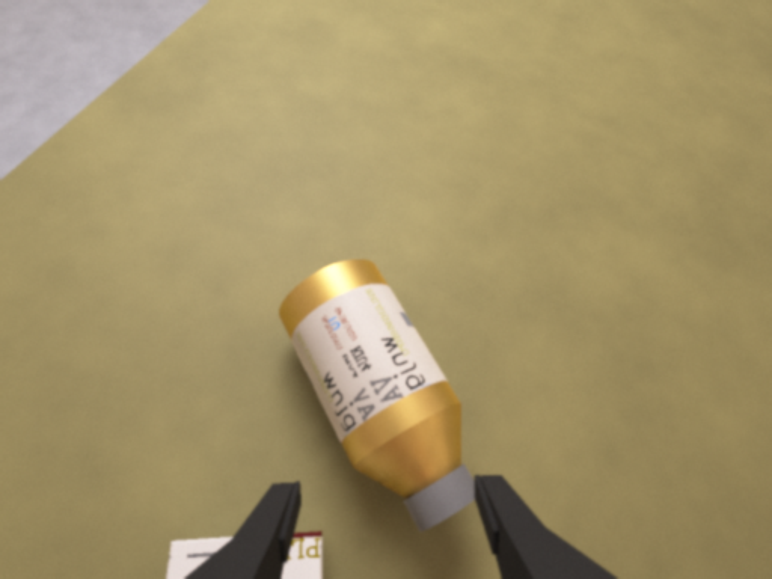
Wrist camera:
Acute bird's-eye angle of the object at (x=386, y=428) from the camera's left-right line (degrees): 61
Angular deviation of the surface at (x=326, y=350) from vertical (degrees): 46
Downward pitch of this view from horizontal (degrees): 60
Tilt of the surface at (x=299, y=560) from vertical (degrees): 90
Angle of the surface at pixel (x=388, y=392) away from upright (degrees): 78
